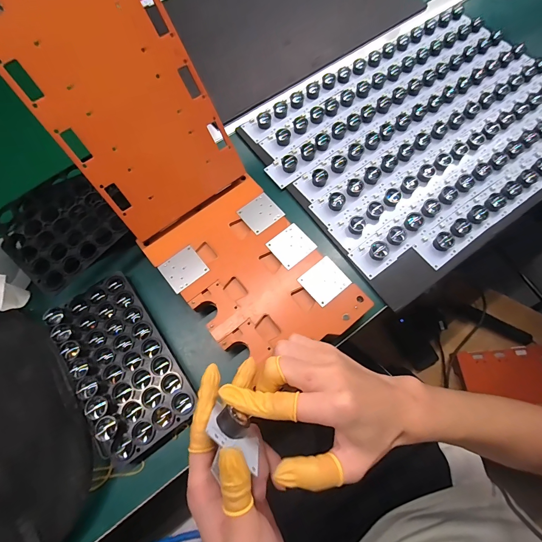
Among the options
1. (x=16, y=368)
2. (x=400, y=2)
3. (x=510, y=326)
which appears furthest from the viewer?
(x=510, y=326)

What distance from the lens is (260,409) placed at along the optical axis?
21.7cm

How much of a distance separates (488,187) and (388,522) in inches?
19.32

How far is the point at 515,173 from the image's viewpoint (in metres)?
0.434

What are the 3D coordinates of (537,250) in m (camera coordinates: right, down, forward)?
(1.068, -0.081, 1.208)

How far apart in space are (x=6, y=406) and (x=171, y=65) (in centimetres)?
39.1

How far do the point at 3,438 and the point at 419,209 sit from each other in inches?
21.64

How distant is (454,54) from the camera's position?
51.1 cm

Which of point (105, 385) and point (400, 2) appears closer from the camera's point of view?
point (105, 385)

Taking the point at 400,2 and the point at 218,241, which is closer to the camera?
the point at 218,241

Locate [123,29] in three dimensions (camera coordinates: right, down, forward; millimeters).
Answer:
(-141, -231, 287)

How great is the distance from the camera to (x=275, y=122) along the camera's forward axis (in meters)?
0.476

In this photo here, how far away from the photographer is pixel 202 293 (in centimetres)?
35.6

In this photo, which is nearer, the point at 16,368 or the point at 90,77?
the point at 90,77

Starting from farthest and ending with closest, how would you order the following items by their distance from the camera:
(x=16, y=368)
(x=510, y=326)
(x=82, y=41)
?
1. (x=510, y=326)
2. (x=16, y=368)
3. (x=82, y=41)

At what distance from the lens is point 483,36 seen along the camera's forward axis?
525mm

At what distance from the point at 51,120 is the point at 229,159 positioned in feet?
0.596

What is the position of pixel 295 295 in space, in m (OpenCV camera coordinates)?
(0.029, 0.029, 0.352)

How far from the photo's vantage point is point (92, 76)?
289 millimetres

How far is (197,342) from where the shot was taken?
37.1 cm

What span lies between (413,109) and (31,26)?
1.561 ft

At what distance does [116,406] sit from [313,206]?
1.126 ft

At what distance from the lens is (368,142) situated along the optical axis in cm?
44.4
